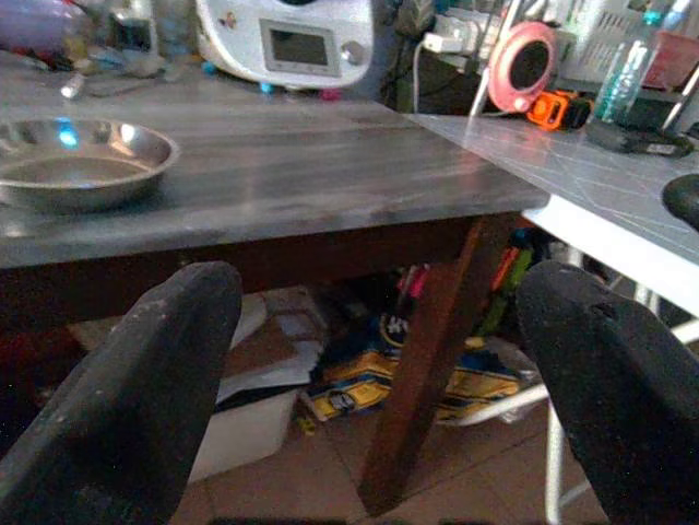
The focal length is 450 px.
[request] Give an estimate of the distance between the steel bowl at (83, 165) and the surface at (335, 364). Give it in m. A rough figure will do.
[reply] 0.69 m
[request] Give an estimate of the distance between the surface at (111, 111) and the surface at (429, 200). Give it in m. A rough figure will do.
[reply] 0.35 m
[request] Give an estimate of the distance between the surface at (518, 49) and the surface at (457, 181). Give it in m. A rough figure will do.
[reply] 0.40 m
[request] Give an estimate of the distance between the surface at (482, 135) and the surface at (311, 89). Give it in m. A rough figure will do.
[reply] 0.27 m
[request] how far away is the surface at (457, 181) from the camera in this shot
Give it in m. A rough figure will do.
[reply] 0.47 m
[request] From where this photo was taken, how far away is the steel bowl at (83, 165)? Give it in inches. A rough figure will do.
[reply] 13 in
